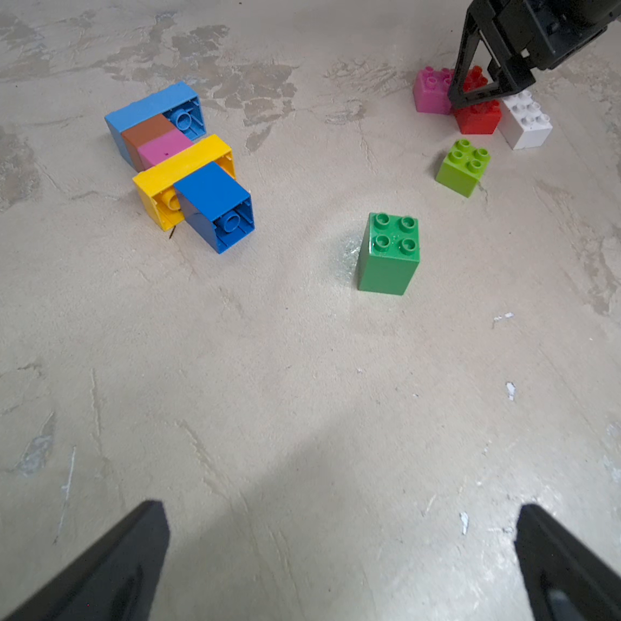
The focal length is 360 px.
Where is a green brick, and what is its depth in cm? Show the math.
Position in the image: (389, 251)
Edge pixels: (385, 292), (394, 216)
Apparent size = √((394 - 385)² + (292 - 216)²) = 77 px
Actual size ≈ 4.6 cm
Depth = focal length · actual size / apparent size = 360 · 4.6 / 77 = 21.5 cm
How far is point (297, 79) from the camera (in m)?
0.335
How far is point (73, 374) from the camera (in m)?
0.198
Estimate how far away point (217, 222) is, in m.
0.236
